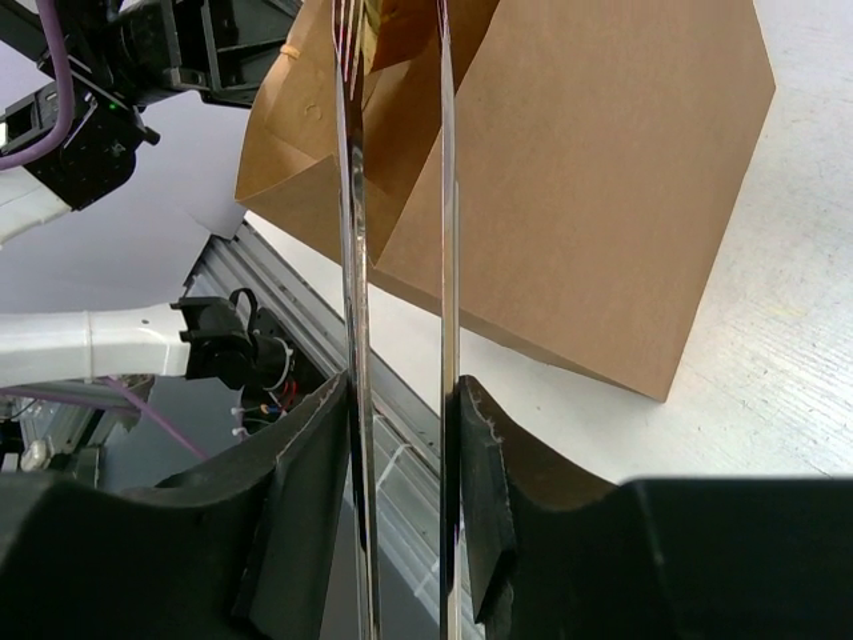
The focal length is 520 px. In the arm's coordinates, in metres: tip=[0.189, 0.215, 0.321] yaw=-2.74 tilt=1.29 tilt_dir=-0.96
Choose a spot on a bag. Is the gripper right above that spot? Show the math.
Bag: pixel (611, 114)
Where the gripper would land: (660, 463)
Offset right in the picture ≈ 0.047 m (as if seen from straight overhead; perspective puts the point's pixel left of the landing spot)
Offset up in the picture ≈ 0.139 m
Picture right, in the arm's axes = (cos(yaw), sin(yaw)) = (cos(-2.74), sin(-2.74)) = (-0.920, -0.391)
Picture up, in the arm's axes = (-sin(yaw), cos(yaw)) = (0.391, -0.920)
Move = offset right × picture right + offset up × picture up = 0.047 × (-0.920, -0.391) + 0.139 × (0.391, -0.920) = (0.011, -0.146) m
New position = tip + move = (0.189, 0.215) + (0.011, -0.146) = (0.200, 0.069) m
Distance to move = √(0.011² + (-0.146)²) = 0.146 m
Lined up (within 0.02 m)? 0.146 ≥ 0.02, so no
